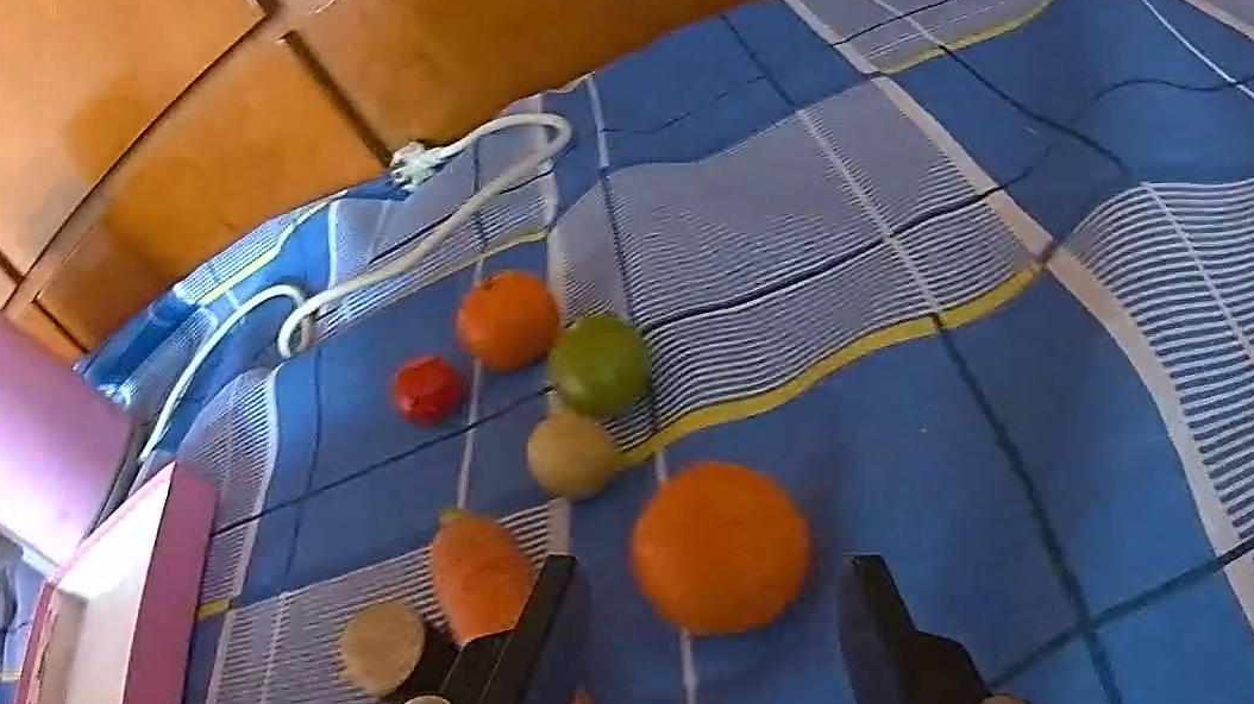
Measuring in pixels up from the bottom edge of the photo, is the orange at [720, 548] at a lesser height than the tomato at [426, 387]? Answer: yes
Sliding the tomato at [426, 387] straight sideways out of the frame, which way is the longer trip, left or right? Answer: right
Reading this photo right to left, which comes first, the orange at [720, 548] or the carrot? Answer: the orange
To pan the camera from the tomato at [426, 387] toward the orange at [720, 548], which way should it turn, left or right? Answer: right
